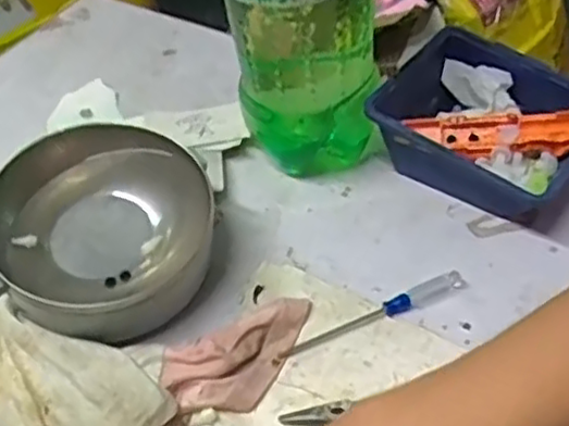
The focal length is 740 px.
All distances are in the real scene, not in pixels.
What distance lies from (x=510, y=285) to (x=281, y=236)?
6.08 inches

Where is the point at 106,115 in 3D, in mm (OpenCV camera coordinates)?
(-154, -84, 632)

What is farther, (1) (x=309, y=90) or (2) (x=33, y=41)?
(2) (x=33, y=41)

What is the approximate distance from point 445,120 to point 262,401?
9.34 inches

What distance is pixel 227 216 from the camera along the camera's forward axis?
540 mm

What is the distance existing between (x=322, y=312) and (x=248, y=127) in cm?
17.1

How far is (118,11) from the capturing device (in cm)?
74.0

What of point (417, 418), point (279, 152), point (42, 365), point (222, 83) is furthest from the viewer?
point (222, 83)

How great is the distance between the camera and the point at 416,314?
1.532 ft

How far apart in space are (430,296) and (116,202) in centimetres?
21.6

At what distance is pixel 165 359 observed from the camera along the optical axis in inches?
17.14

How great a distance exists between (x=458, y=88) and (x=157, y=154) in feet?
0.761

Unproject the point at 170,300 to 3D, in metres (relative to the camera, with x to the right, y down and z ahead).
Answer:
(-0.071, 0.054, 0.454)

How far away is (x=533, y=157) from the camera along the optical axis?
51.9 centimetres

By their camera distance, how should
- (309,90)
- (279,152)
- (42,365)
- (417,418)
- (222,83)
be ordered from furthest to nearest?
(222,83) → (279,152) → (309,90) → (42,365) → (417,418)

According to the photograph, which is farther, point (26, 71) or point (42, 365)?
point (26, 71)

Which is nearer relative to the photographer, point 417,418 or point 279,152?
point 417,418

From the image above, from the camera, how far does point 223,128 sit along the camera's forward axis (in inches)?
23.18

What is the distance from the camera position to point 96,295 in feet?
1.501

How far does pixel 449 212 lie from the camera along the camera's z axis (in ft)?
1.722

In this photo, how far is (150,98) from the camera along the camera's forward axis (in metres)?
0.651

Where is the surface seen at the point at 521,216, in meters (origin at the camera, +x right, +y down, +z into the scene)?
(0.161, 0.003, 0.507)

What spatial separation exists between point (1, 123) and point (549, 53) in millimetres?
509
